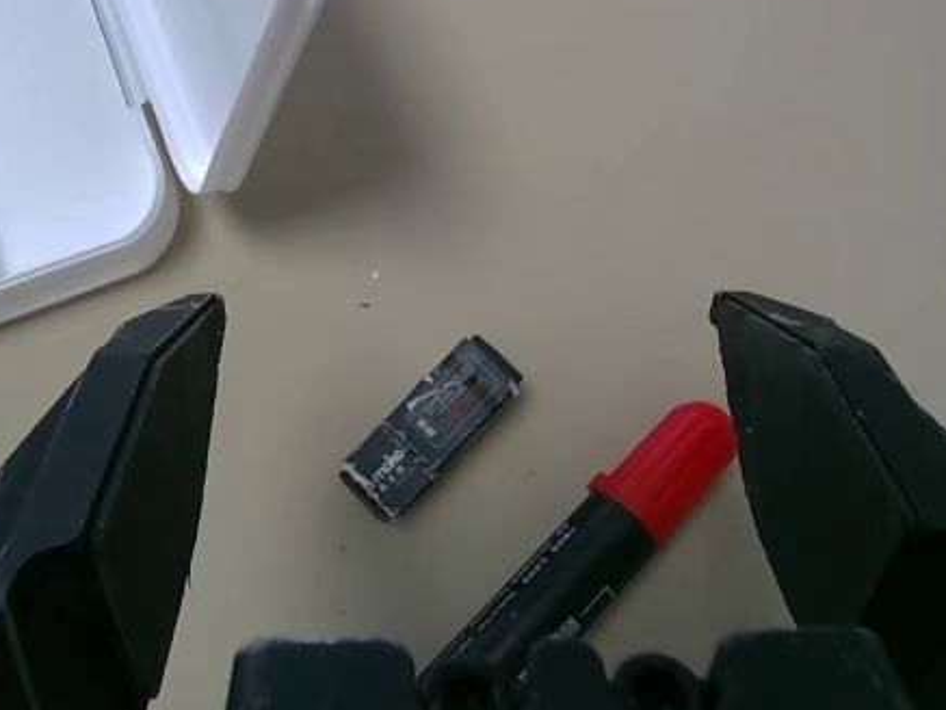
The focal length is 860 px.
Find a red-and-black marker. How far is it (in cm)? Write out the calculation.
Location: (635, 505)
Edges: (556, 531), (623, 590)
Span in the image = sqrt((623 - 556)^2 + (590 - 531)^2) = 89 px
Physical span: about 1.8 cm
Depth = focal length * physical span / span in the image = 860 * 1.8 / 89 = 17.4 cm
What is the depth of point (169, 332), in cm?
10.9
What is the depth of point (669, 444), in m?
0.188
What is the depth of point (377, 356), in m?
0.199
